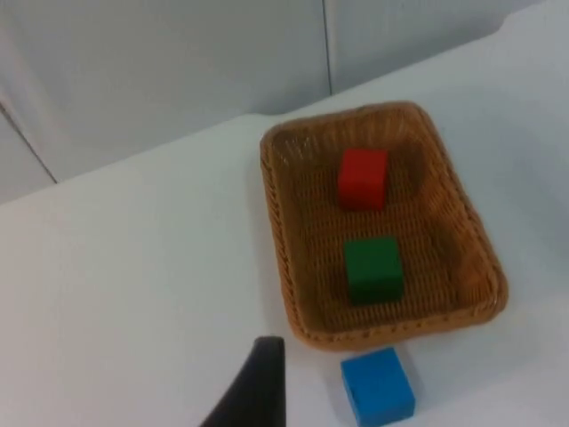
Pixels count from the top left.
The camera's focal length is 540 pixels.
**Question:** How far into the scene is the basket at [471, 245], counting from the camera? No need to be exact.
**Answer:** roughly 52 centimetres

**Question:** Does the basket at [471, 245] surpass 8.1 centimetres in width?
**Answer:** yes

